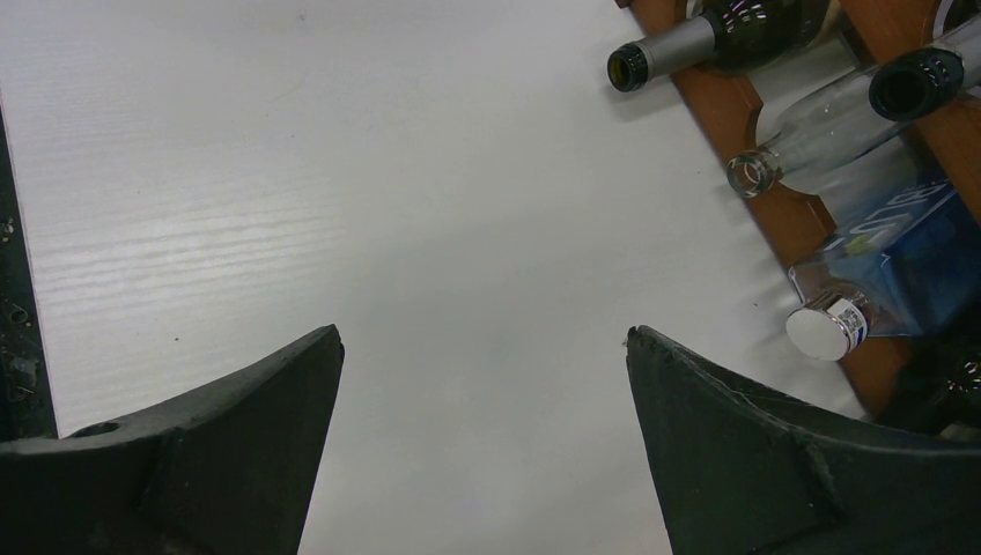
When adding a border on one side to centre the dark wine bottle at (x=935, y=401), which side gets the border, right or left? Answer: Right
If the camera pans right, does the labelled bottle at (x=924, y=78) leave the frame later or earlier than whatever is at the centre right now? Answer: Later
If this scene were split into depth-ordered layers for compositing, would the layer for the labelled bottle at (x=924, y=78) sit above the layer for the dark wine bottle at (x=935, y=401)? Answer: Yes
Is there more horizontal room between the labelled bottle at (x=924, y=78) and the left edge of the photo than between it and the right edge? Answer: Yes
